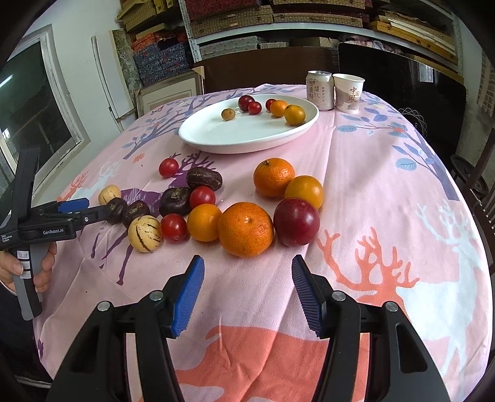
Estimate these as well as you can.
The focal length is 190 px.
How much is the width of the dark red plum at (296, 221) (cm)? No need to be exact.
4
Identify whichever of the dark red plum at (296, 221) and the drink can at (320, 90) lies farther from the camera.
drink can
Depth reading at the paper cup at (348, 93) (cm)? No need to be exact.
30
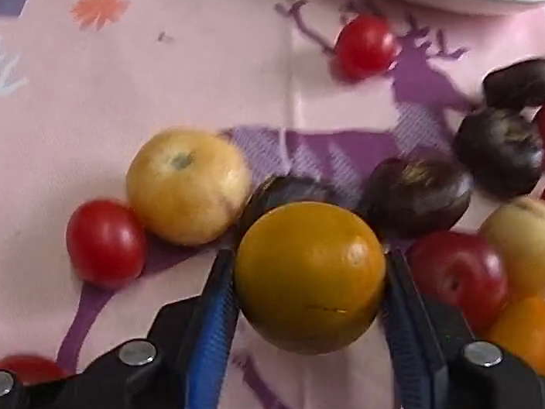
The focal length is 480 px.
How much is the width of the yellow-orange fruit at (310, 275) (cm)? No need to be exact.
3
Depth reading at the yellow-orange fruit at (310, 275) (cm)? No need to be exact.
10
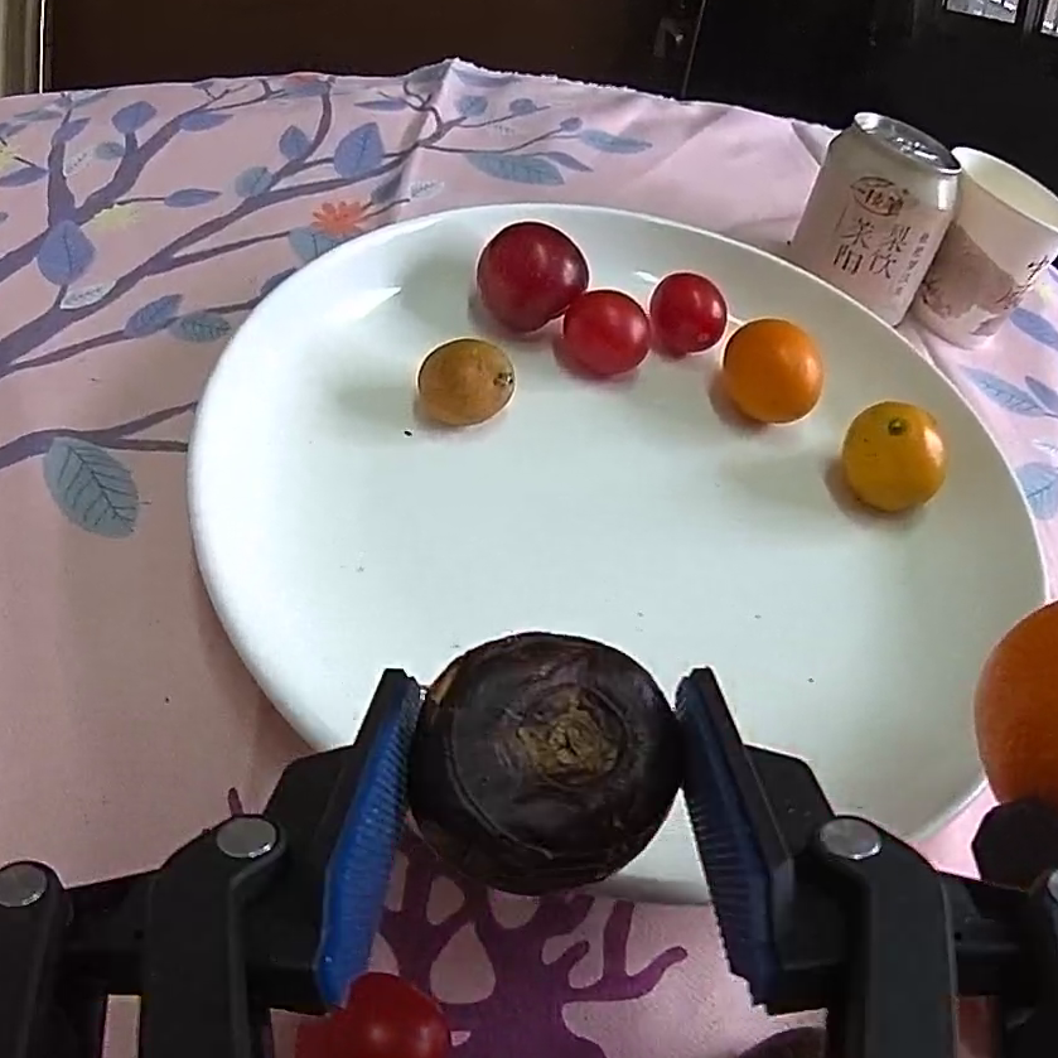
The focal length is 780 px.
Depth reading at the dark purple passion fruit at (547, 762) (cm)? No need to be exact.
10
